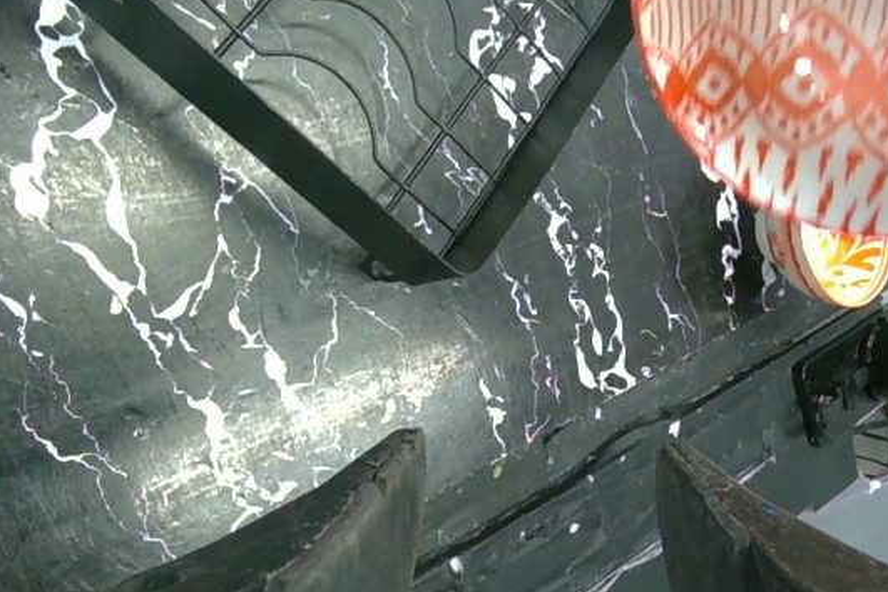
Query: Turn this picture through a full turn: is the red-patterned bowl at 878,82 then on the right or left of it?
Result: right
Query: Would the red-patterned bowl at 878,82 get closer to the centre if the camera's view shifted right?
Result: yes
